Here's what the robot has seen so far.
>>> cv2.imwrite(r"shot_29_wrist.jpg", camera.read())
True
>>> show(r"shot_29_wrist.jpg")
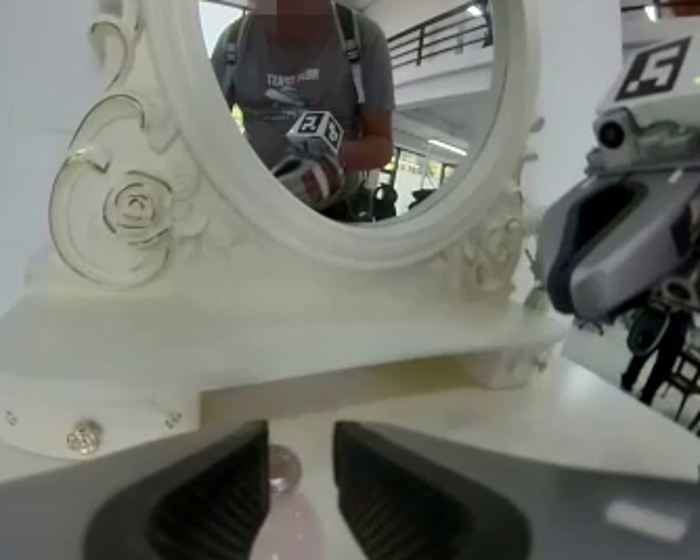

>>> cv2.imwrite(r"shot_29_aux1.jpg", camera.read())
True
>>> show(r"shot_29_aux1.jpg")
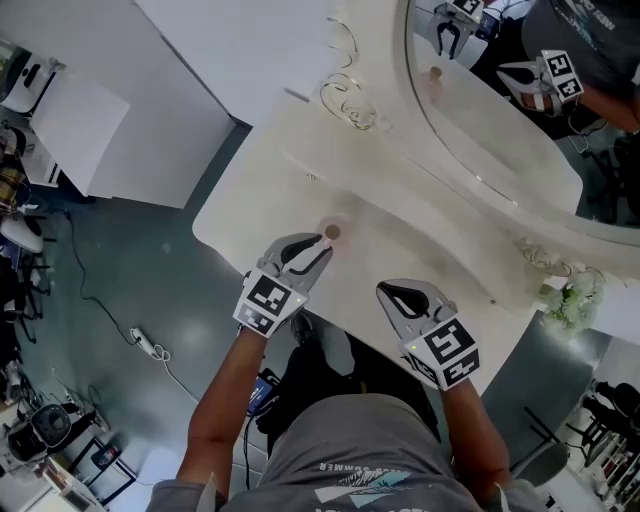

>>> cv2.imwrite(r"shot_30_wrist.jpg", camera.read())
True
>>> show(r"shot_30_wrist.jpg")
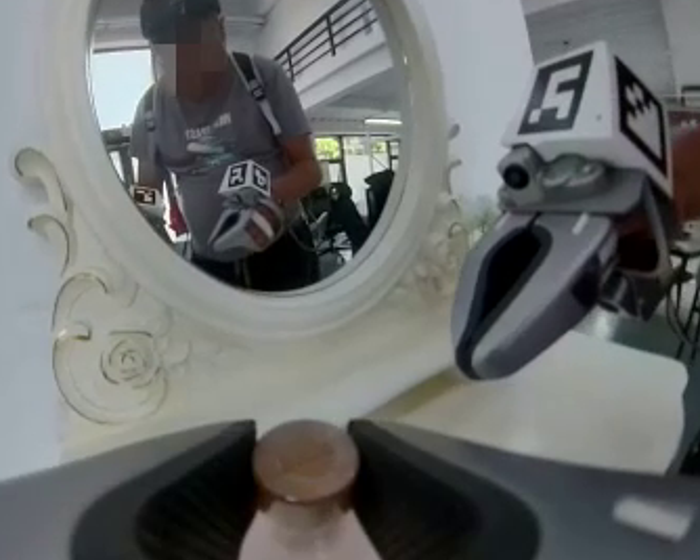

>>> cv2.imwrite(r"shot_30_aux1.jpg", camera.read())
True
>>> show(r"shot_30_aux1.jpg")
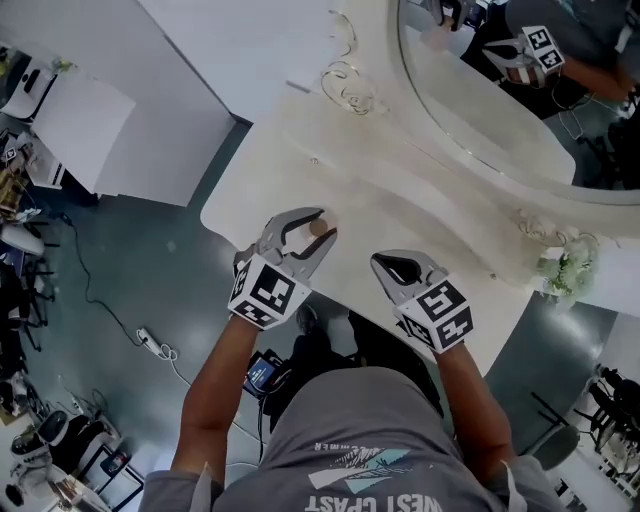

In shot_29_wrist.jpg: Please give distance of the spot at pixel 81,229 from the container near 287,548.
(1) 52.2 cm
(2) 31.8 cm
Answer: (2) 31.8 cm
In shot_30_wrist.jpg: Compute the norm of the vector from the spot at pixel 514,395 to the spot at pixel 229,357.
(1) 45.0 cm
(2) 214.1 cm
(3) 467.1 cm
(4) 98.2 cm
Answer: (1) 45.0 cm
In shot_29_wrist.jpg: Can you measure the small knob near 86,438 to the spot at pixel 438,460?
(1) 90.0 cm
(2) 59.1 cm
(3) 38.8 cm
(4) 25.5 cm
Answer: (4) 25.5 cm
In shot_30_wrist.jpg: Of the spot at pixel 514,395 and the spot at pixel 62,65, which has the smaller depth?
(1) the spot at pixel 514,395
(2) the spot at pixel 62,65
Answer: (2) the spot at pixel 62,65
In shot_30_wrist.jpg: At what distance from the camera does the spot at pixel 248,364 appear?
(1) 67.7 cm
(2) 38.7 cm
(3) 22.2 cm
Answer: (2) 38.7 cm
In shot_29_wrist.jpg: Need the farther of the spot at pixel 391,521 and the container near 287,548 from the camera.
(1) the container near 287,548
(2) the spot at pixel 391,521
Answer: (1) the container near 287,548
